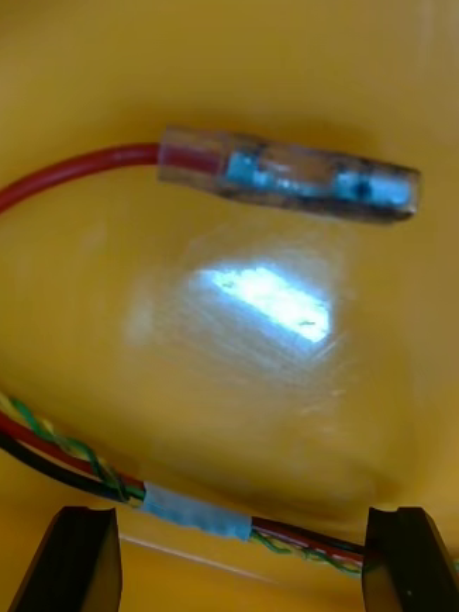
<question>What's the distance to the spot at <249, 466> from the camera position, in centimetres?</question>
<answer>Close to 9.5 cm.</answer>
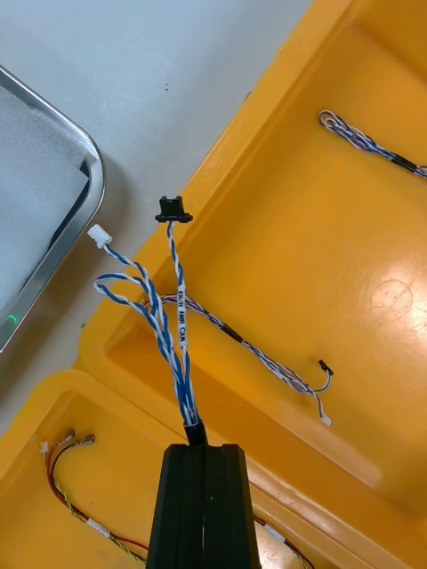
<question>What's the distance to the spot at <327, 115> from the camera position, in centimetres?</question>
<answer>Close to 24.7 cm.</answer>
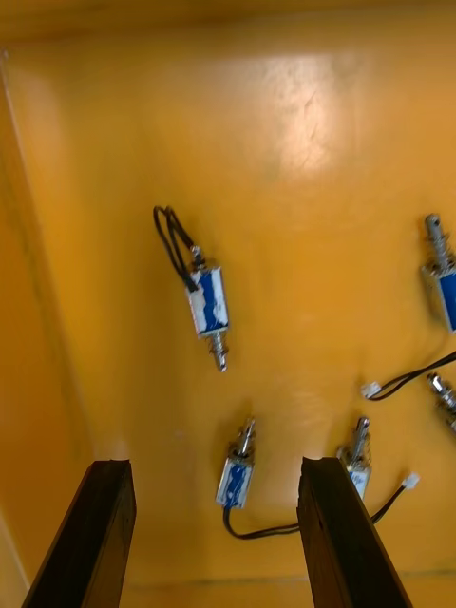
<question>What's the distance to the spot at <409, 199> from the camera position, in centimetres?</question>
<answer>Close to 15.4 cm.</answer>
